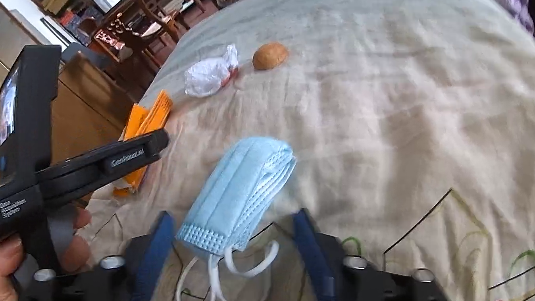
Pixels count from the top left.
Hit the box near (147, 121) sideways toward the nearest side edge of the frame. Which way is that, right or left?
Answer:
Left.
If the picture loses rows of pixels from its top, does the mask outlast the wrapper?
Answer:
Yes.
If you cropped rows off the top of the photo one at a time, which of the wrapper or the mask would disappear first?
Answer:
The wrapper.
